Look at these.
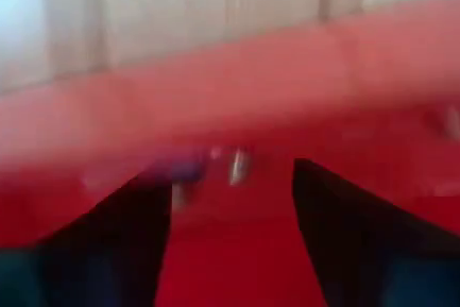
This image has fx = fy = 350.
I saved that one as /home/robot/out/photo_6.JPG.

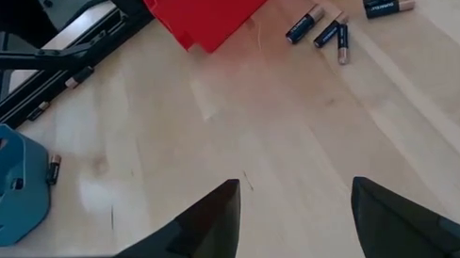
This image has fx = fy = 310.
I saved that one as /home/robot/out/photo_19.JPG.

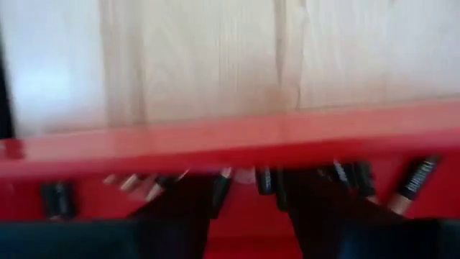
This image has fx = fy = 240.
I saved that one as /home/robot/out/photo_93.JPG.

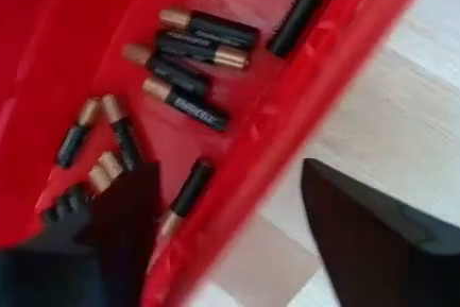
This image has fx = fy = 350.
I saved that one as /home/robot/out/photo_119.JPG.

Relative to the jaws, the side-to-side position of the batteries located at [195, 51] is 1.5 cm left.
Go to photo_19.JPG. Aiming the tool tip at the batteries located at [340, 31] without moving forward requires 5.9 cm right and 5.1 cm up.
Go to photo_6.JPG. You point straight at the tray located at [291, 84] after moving 2.3 cm right and 2.0 cm up.
